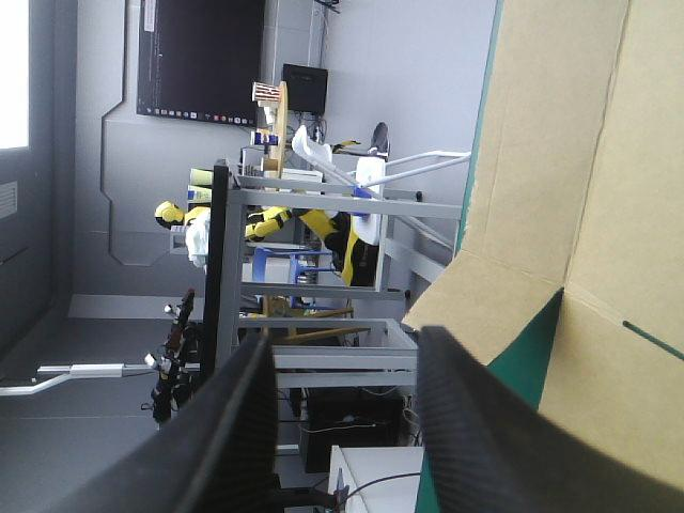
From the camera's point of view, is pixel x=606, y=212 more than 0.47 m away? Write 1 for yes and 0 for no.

0

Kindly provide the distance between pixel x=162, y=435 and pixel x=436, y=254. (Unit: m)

roughly 2.52 m

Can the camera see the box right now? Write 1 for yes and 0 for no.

1

